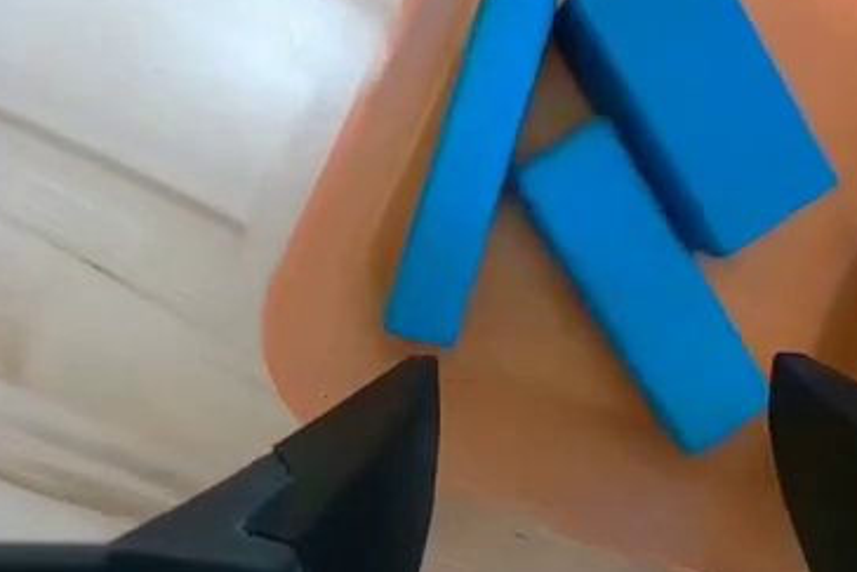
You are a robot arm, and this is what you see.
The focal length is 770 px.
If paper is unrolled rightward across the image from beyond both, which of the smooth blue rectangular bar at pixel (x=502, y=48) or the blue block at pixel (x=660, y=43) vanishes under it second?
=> the blue block
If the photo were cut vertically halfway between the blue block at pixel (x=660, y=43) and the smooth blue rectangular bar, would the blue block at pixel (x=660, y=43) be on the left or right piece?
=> right
